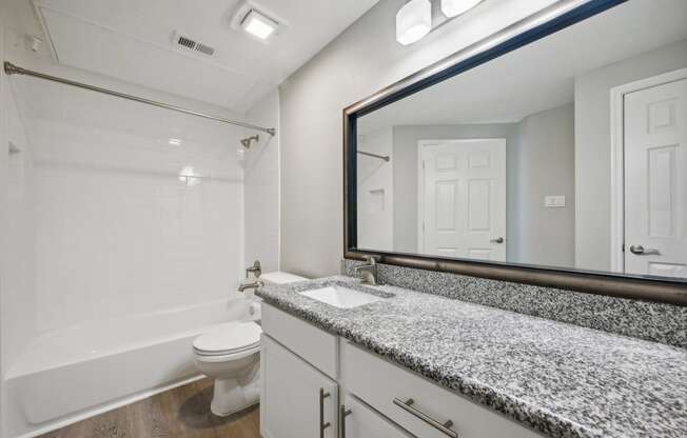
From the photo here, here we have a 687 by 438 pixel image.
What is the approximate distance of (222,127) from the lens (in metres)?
2.83

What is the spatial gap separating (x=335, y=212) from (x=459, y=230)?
2.68ft

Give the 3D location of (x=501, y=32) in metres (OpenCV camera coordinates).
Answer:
(0.57, -0.67, 0.99)

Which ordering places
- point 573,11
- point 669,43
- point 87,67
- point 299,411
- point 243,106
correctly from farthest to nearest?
point 243,106 > point 87,67 > point 299,411 > point 573,11 > point 669,43

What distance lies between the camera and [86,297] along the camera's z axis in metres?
2.13

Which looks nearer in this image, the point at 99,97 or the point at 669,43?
the point at 669,43

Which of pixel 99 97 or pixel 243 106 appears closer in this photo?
pixel 99 97

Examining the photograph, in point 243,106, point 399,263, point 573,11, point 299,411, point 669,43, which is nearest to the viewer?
point 669,43

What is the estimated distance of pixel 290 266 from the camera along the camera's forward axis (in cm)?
219

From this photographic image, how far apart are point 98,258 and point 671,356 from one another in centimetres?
311

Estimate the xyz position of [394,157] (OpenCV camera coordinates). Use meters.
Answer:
(0.27, -0.33, 1.46)

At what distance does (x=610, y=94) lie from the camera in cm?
79

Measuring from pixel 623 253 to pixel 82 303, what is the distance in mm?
3140

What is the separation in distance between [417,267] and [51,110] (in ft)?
9.11

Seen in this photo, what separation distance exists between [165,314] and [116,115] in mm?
1733

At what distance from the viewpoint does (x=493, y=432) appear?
516 millimetres

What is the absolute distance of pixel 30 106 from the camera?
6.21ft

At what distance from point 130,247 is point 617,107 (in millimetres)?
3062

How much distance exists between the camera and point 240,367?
5.53ft

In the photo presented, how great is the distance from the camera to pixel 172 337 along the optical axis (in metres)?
1.98

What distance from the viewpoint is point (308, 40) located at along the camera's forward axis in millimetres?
1769

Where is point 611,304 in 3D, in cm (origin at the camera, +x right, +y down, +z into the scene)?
(73, 24, 75)

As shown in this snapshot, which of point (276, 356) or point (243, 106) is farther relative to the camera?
point (243, 106)
